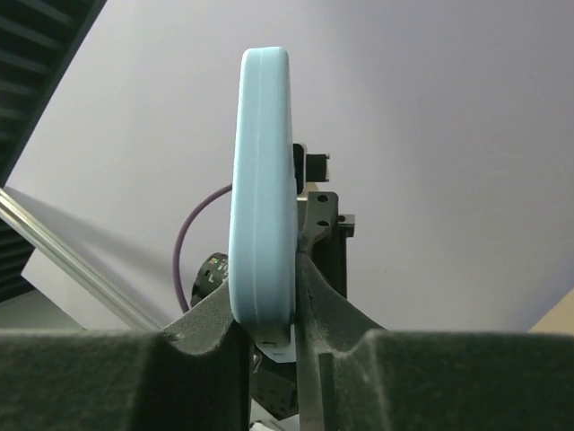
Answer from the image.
Input: Estimate the distance from the camera to the point at <406, 194>. Give it in cm. A rough figure will do.
Output: I'd say 64 centimeters.
Input: Would you say the point at <517, 294> is behind the point at <128, 269>, depth-wise, from the camera's view? (yes/no)
Output: No.
Input: am i right that the point at <249, 286> is further from camera than the point at <19, 287>
(yes/no)
Output: No.
Input: distance camera the point at <508, 281>
Give it in cm. A rough figure will do.
Output: Close to 63 centimeters.
Input: How far is the point at <534, 48> away from the point at <249, 286> (cm)? A rough figure will do.
Output: Straight line: 67 centimeters.
Input: How far does the camera sit from the point at <534, 48> (cm)? A rough figure will do.
Output: About 58 centimeters.
Input: Give the 3D distance separating the point at <517, 294> and the point at <508, 281>. Give it in cm. A rough figure will do.
Output: Around 3 centimeters, point to point.
